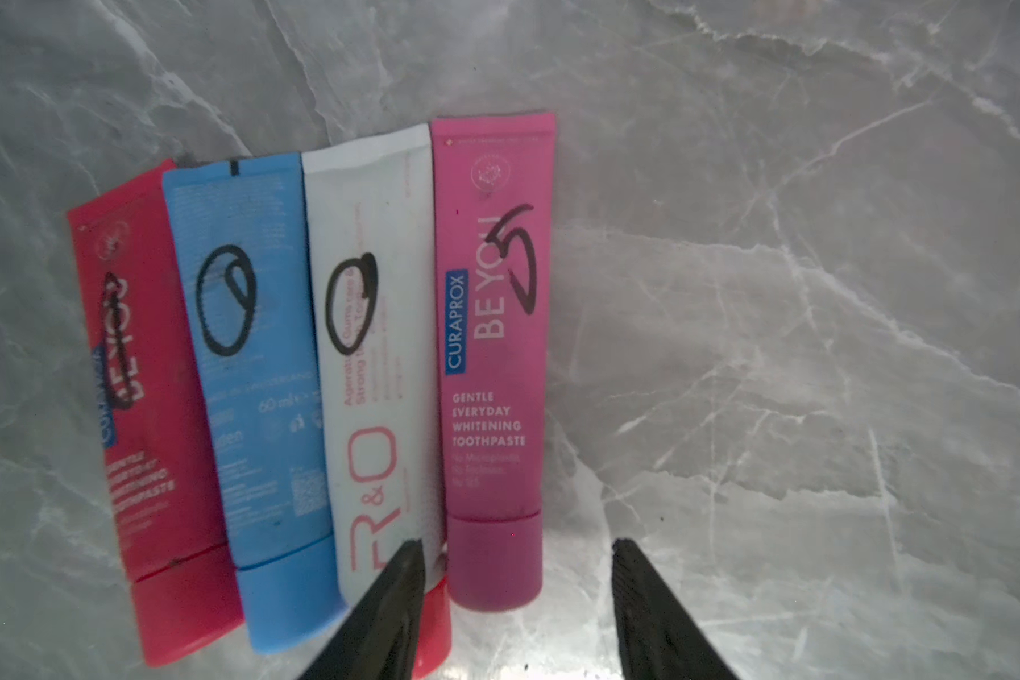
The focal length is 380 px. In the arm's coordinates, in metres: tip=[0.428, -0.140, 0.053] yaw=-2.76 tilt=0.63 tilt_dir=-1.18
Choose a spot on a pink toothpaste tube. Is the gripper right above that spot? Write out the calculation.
Pink toothpaste tube: at (492, 154)
Where the gripper would land: (528, 543)
Gap right in the picture ≈ -0.012 m
Gap up in the picture ≈ 0.116 m
Picture right, in the arm's axes = (cos(yaw), sin(yaw)) = (cos(-2.76), sin(-2.76)) = (-0.928, -0.372)
Picture up, in the arm's axes = (-sin(yaw), cos(yaw)) = (0.372, -0.928)
Move = gap right × picture right + gap up × picture up = -0.012 × (-0.928, -0.372) + 0.116 × (0.372, -0.928) = (0.054, -0.103) m
Target = tip + move = (0.428, -0.140) + (0.054, -0.103) = (0.482, -0.243) m
Distance to move = √(0.054² + (-0.103)²) = 0.116 m
Lined up (within 0.02 m)? 0.116 ≥ 0.02, so no
